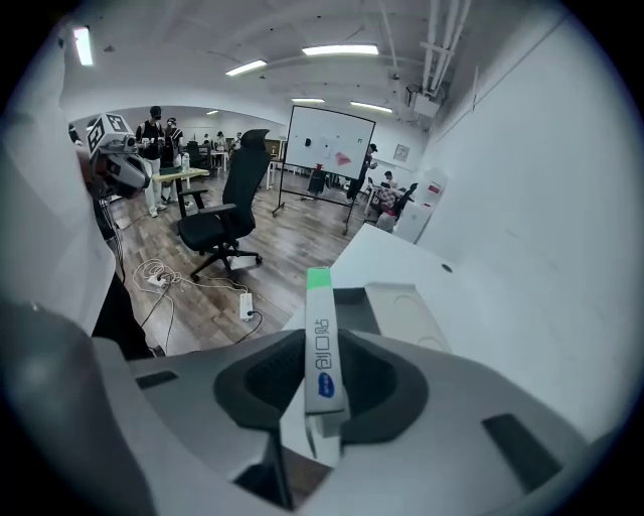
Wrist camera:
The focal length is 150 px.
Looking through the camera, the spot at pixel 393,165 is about 438cm away.
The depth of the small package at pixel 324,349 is 9cm.
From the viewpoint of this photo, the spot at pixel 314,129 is 177cm away.
